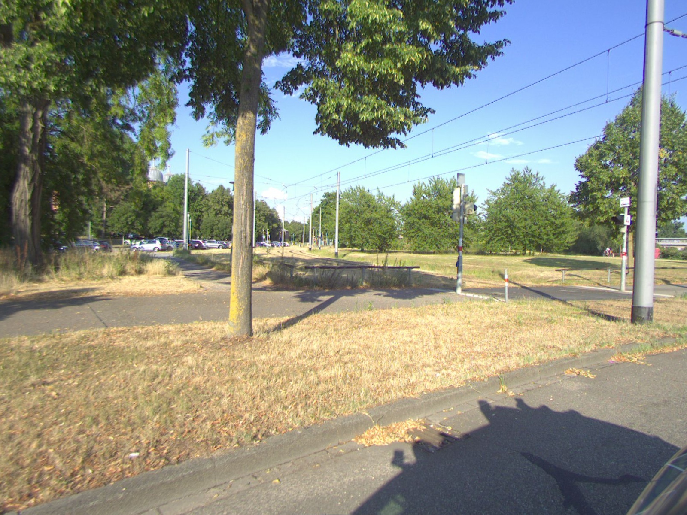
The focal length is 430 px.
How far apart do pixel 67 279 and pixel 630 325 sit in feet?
43.8

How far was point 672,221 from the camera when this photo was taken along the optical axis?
21.5 meters

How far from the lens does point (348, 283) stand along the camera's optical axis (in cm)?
1443

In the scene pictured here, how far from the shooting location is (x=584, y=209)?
2385 centimetres

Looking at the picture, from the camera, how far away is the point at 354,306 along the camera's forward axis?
9501mm

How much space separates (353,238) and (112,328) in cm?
4759

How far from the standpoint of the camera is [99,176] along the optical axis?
18287mm

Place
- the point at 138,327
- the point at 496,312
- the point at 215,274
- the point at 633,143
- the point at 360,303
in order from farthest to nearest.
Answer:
the point at 633,143, the point at 215,274, the point at 360,303, the point at 496,312, the point at 138,327

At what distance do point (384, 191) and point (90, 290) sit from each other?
49.6 meters

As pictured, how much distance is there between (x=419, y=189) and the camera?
54.0 meters

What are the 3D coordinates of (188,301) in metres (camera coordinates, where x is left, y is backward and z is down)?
(3.49, -9.55, 0.94)

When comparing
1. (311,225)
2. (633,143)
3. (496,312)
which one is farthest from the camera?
(311,225)

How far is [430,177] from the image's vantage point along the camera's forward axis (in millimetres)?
54086

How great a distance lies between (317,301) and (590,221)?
63.9 feet

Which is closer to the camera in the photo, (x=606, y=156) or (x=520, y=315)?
(x=520, y=315)

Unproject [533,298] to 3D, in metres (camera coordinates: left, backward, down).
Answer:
(-5.34, -12.04, 1.10)

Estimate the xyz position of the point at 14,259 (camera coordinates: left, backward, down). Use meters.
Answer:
(8.39, -10.76, 0.04)

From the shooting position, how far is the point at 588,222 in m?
23.6

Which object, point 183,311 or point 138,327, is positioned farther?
point 183,311

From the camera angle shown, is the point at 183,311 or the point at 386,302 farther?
the point at 386,302

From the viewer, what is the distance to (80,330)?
6.37 metres

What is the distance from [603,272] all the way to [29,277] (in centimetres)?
2518

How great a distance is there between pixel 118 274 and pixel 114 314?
692 cm
